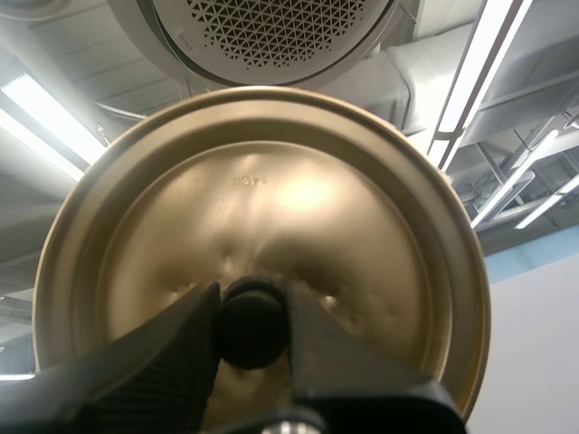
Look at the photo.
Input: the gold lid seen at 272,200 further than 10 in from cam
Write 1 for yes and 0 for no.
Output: 0
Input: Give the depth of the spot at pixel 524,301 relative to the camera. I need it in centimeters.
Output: 49
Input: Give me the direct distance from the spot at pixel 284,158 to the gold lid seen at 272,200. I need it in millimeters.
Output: 17
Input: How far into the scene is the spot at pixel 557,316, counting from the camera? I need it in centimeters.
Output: 48
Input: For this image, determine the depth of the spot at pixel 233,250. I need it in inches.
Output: 6
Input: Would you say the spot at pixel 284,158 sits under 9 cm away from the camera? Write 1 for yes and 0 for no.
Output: 0
